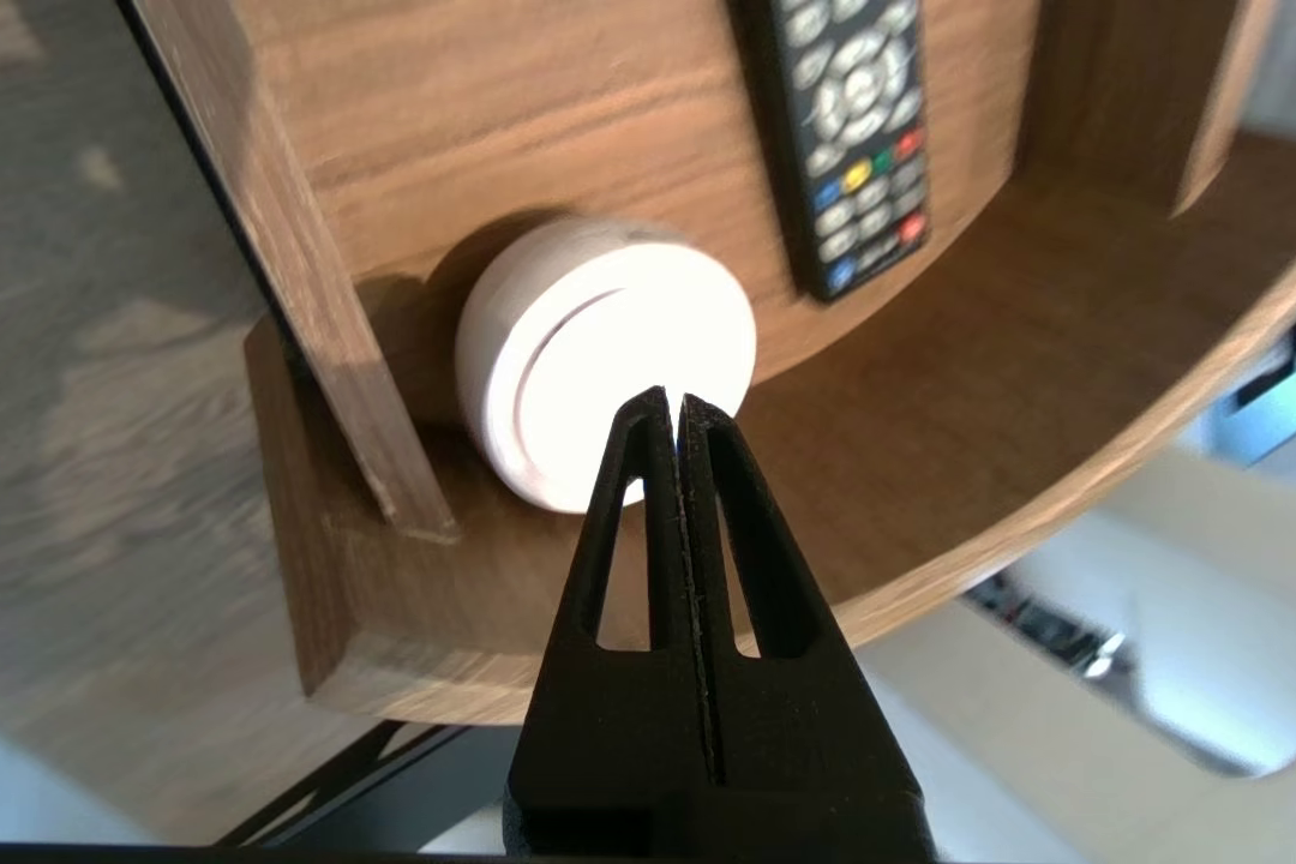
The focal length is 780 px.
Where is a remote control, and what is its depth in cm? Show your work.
Location: (855, 131)
Endpoints: (763, 153), (924, 145)
Size in the image = sqrt((924 - 763)^2 + (153 - 145)^2) = 161 px
Actual size ≈ 5.3 cm
Distance from the camera = focal length * actual size / size in the image = 780 * 5.3 / 161 = 25.7 cm
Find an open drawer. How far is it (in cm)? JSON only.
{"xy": [321, 288], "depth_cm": 14.7}
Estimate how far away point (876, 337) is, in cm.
29.7
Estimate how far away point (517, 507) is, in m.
0.223
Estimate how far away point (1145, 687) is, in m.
0.322
